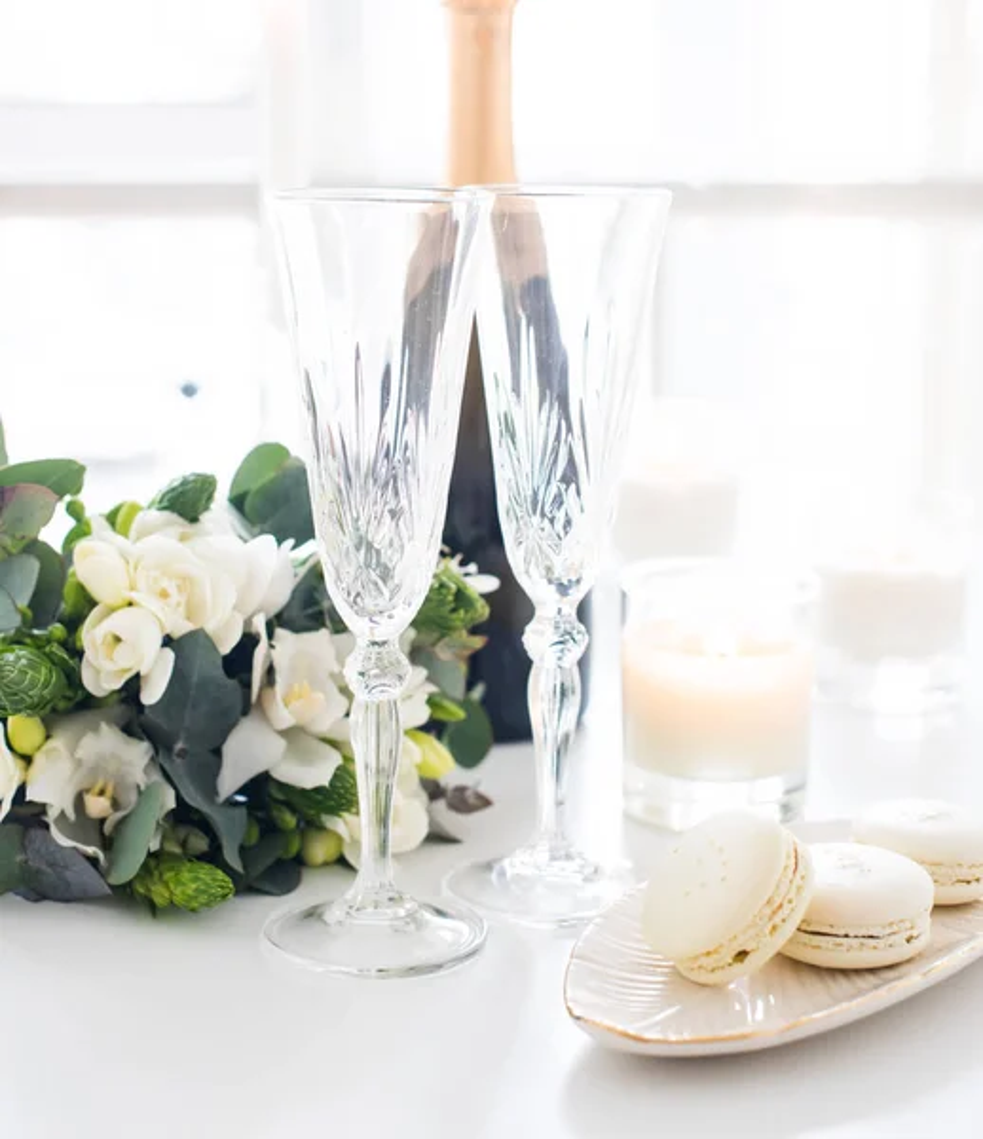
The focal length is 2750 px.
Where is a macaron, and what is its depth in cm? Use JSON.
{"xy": [727, 896], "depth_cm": 67.4}
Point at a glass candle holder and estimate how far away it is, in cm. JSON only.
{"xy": [714, 690], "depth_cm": 85.2}
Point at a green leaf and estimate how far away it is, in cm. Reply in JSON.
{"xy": [200, 733], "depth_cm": 76.7}
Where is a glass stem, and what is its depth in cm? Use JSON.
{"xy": [376, 762], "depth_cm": 73.8}
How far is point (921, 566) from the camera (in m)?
1.03
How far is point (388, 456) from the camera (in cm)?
71.2
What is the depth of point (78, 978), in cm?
72.5
